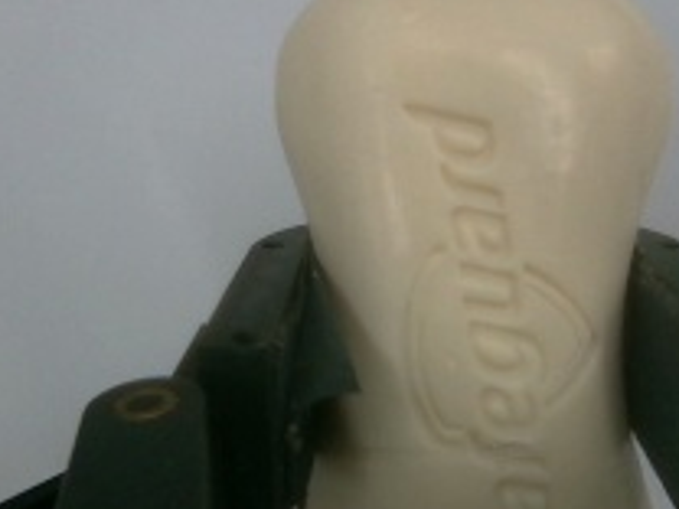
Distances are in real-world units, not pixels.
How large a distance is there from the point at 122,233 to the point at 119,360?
0.03m

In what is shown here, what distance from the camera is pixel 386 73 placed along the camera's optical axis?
8.4cm

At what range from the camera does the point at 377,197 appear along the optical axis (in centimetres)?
8.5

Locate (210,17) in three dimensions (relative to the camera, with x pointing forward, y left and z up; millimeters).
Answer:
(192, 34, 64)

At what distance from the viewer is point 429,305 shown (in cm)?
8.3

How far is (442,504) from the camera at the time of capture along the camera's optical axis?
0.08m

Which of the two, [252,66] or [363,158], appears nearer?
[363,158]

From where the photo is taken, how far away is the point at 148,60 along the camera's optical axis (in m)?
0.19

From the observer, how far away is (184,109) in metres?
0.19

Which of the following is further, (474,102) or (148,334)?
(148,334)

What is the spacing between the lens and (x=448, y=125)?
83 mm

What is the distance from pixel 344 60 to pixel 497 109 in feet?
0.06

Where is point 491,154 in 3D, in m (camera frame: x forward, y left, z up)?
(0.082, -0.018, 0.012)

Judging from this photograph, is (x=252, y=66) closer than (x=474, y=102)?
No

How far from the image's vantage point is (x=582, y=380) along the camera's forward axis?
8.3 centimetres

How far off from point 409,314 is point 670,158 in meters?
0.12

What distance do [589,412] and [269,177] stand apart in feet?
0.37

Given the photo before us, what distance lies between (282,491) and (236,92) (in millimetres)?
131

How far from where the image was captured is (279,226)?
0.18 meters

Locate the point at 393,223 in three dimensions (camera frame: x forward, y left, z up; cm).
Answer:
(8.4, -0.7, 0.4)
